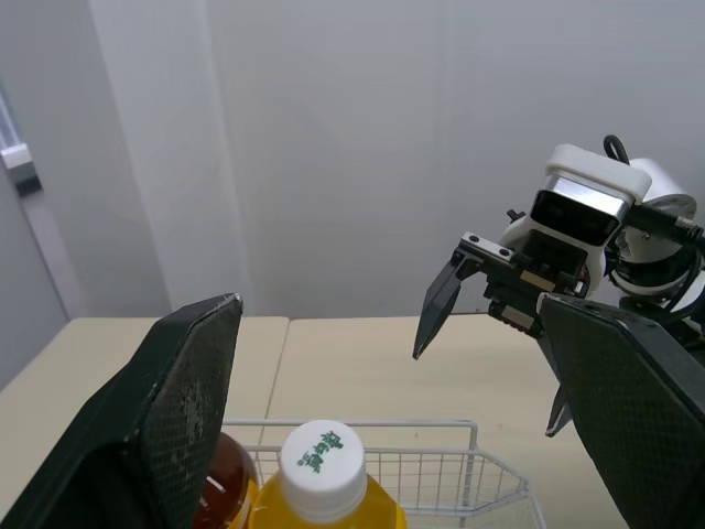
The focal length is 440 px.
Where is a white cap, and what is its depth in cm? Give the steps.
Position in the image: (322, 471)
Edges: (280, 471), (365, 471)
Apparent span = 365 − 280 = 85 px
Physical span ≈ 2.7 cm
Distance from the camera = focal length × physical span ÷ apparent span = 440 × 2.7 ÷ 85 = 14.0 cm
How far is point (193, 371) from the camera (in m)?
0.072
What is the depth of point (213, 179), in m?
0.967
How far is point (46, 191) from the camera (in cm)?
75.9
